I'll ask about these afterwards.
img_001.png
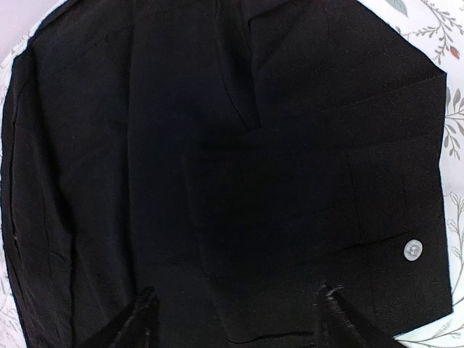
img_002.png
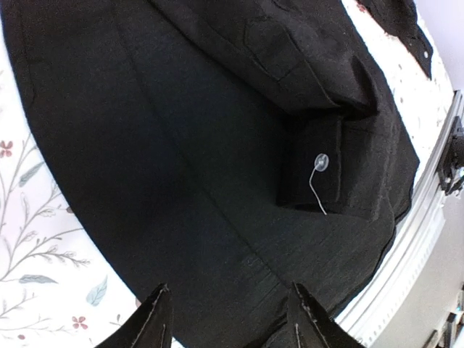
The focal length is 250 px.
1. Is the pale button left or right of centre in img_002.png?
Right
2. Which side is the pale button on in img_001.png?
Right
